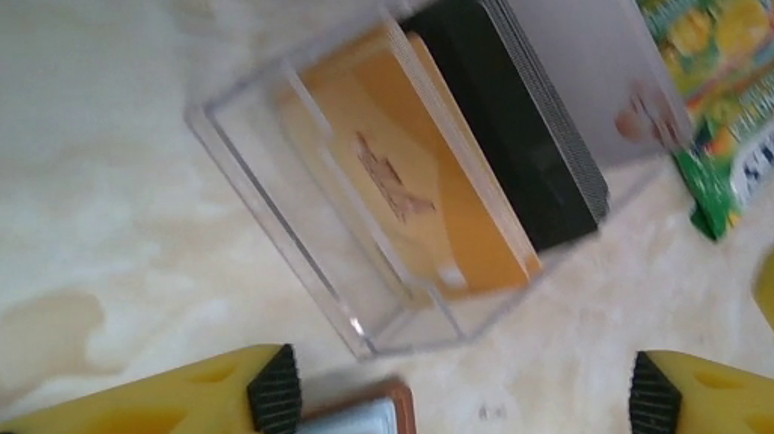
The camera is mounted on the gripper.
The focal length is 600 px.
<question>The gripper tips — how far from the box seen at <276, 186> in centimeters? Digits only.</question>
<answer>12.6</answer>
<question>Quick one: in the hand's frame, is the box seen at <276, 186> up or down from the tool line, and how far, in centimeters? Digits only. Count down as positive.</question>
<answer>2.4</answer>
